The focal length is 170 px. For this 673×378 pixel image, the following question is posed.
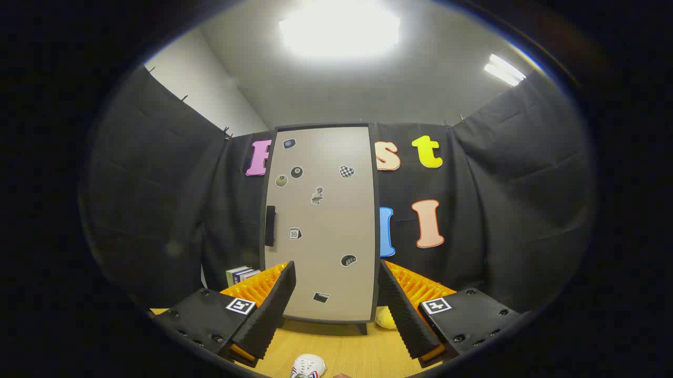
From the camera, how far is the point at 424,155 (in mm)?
973

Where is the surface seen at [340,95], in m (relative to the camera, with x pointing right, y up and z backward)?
(-0.011, 1.411, -1.769)

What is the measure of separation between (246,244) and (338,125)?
1000 millimetres

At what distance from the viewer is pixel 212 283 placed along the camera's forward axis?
0.82 m

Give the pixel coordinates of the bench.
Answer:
[347, 354]

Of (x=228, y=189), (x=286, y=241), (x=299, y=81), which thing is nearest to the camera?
(x=286, y=241)

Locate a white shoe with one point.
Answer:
[307,365]

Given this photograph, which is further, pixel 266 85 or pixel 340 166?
pixel 266 85

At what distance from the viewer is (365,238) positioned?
494mm

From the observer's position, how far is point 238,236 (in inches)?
39.63

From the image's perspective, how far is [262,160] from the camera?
1139mm

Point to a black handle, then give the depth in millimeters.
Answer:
(269, 226), 514 millimeters

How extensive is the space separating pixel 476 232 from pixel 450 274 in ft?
1.06

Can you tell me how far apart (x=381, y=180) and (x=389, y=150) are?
0.23 meters

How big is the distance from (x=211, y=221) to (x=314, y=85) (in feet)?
6.40

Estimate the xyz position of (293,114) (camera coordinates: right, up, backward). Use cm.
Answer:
(-67.2, 132.3, -211.3)

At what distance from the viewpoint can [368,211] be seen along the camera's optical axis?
1.676ft

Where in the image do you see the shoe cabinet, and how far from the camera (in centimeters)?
[322, 223], 51.4 centimeters

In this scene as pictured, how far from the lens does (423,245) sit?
858mm

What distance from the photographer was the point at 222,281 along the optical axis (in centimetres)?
85.9

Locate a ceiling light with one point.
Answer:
[339,29]

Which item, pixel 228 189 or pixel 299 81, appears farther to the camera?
pixel 299 81
